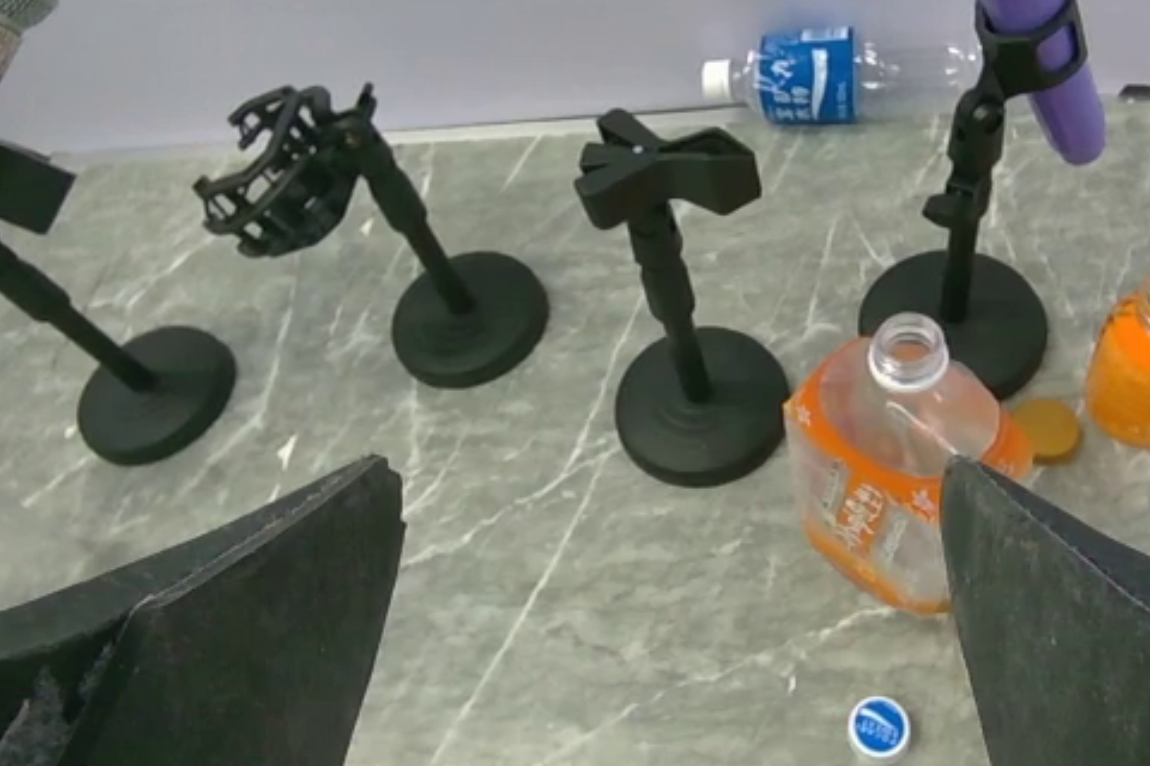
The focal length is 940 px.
Q: Sweeping a ruler's edge top-to-bottom across the picture, which object does it meet first, the bottle cap seen at column 880, row 721 or the white cap seen at column 715, row 73?
A: The white cap.
Q: To touch the bottle cap seen at column 880, row 721, would the camera have to travel farther than the white cap seen at column 715, row 73 is from it?
A: No.
Q: To hold on to the bottle cap seen at column 880, row 721 with a single half-width crop, which side should I cut away, left or right?
A: Left.
